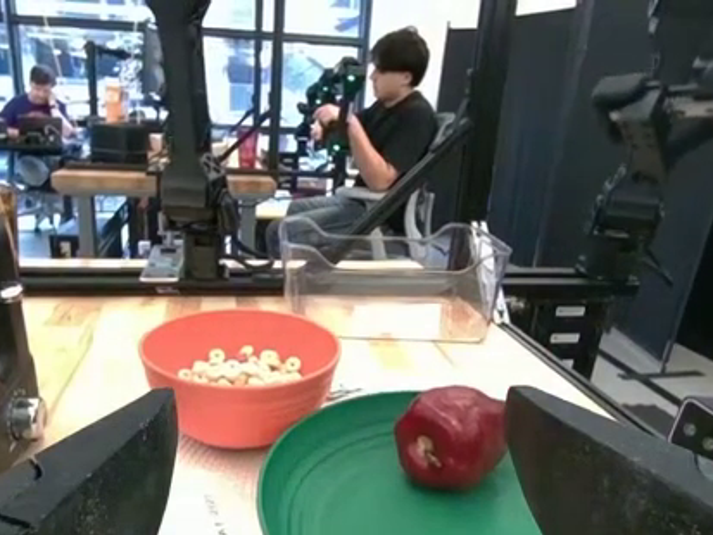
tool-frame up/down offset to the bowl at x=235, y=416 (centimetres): down: 13.1
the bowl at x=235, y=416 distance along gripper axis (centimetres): 22.6
